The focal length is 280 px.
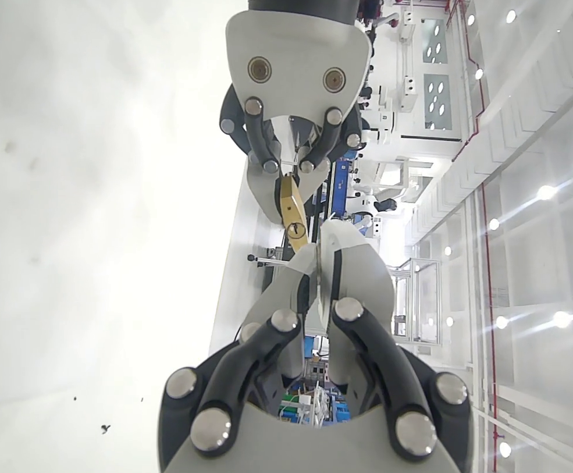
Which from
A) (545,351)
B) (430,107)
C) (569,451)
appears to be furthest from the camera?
(430,107)

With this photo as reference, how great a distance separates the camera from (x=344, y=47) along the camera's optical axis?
0.429 feet

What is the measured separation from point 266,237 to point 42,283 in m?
3.231

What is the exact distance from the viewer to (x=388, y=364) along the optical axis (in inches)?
2.73

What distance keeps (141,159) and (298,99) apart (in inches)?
8.34

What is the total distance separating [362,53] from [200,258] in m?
0.359

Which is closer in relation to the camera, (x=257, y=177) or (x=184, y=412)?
(x=184, y=412)

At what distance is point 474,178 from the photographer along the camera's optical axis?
4.508 m

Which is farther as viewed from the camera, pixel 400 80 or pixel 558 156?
pixel 400 80

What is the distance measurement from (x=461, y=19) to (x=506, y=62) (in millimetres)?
2576

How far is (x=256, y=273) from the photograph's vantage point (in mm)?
3124

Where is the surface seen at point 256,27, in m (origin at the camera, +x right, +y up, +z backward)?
(-0.013, 0.097, -0.129)

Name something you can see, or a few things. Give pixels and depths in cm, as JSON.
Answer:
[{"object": "lock", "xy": [294, 217], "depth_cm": 16.0}, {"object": "key", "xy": [320, 263], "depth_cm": 11.4}]

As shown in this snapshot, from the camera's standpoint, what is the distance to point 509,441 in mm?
3330

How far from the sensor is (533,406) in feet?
9.988

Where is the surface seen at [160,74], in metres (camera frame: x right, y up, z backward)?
(-0.135, 0.176, -0.306)

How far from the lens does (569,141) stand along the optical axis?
3.016 metres

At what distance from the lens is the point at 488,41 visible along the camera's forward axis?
14.181 ft
